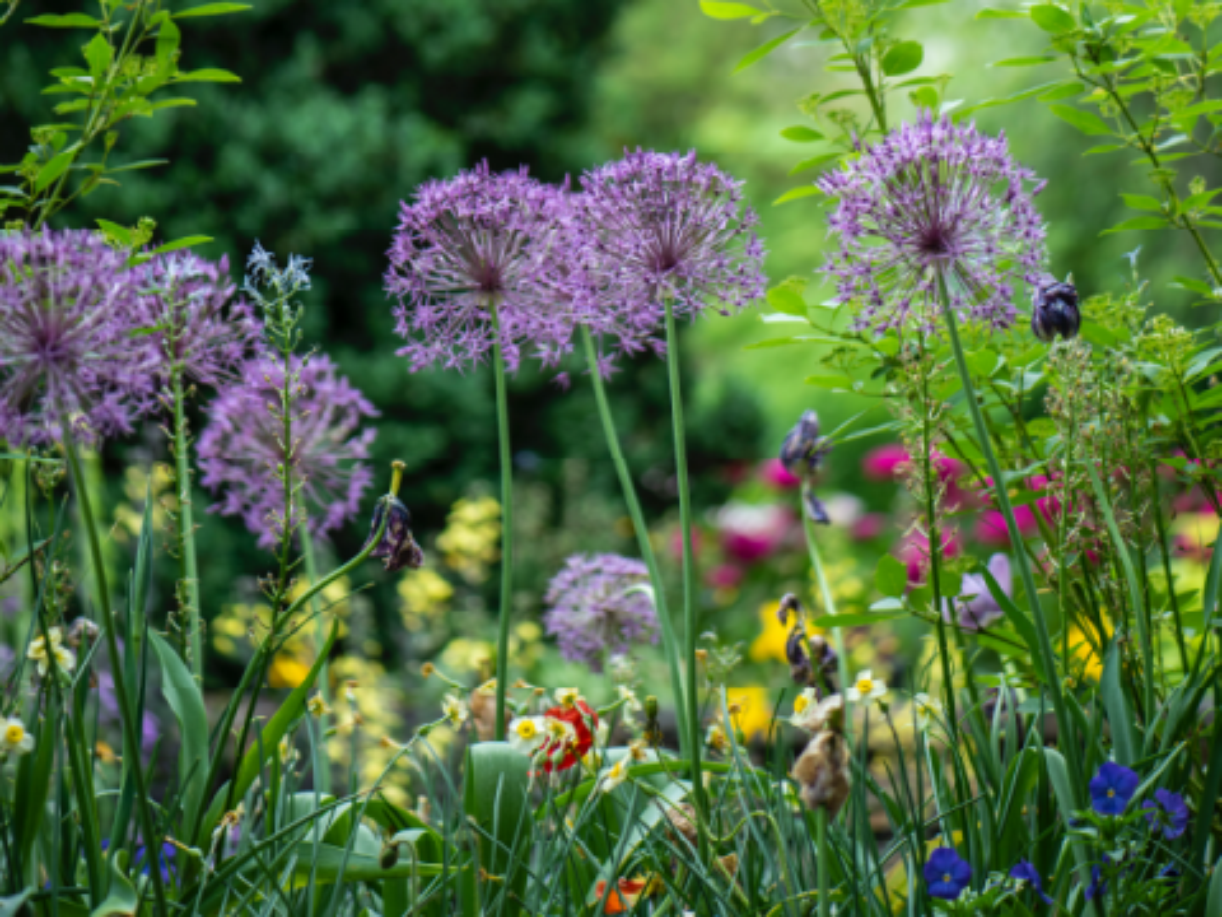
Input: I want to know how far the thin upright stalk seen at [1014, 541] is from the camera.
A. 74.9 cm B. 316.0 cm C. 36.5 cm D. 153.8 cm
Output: A
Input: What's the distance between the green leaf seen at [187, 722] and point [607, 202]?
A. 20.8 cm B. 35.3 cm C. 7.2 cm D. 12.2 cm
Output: B
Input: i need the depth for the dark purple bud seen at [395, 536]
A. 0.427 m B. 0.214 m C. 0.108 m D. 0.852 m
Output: D
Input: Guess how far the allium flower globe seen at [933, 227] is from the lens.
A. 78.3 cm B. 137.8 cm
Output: A
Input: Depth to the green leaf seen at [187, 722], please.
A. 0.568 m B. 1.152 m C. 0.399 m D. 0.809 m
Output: D
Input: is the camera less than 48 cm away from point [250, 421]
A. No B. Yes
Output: A
